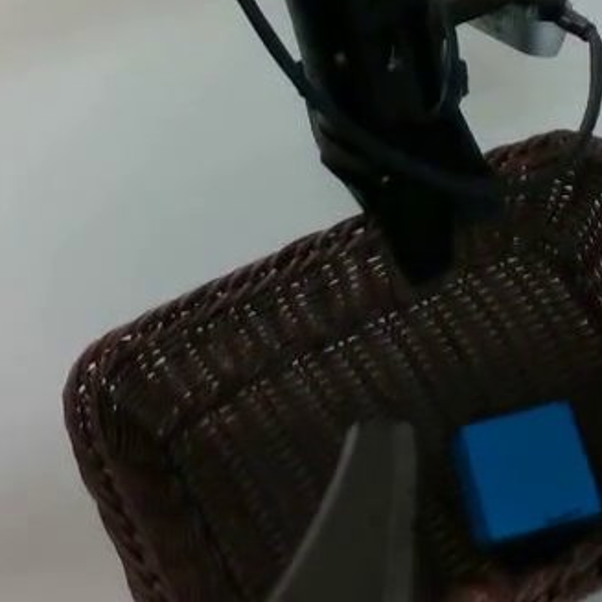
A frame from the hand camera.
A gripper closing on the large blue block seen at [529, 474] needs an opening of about 61 millimeters.
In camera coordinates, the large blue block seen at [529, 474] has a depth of 487 millimeters.
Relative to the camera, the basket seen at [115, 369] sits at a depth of 498 millimeters.
